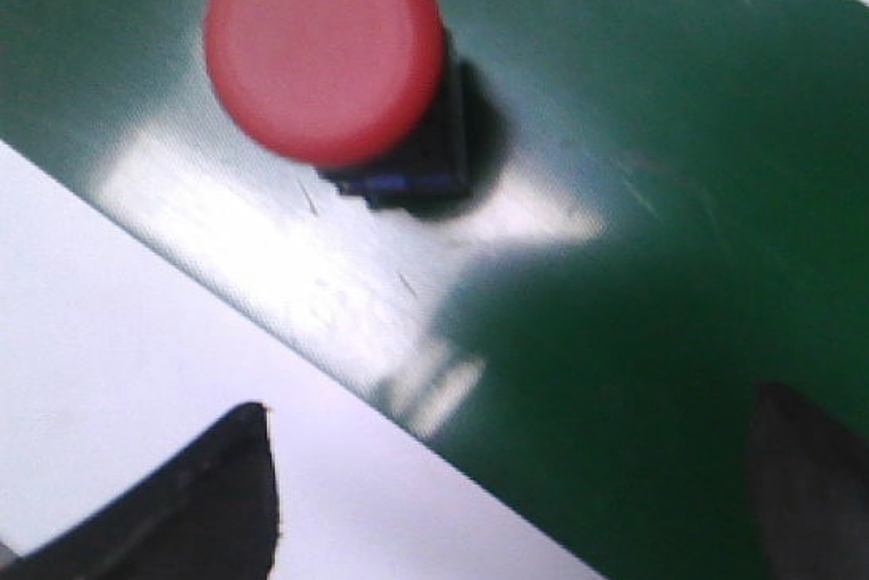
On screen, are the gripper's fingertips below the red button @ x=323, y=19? Yes.
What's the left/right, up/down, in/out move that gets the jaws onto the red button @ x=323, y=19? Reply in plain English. Should be 1.1in left, 2.4in up and 0.5in forward.
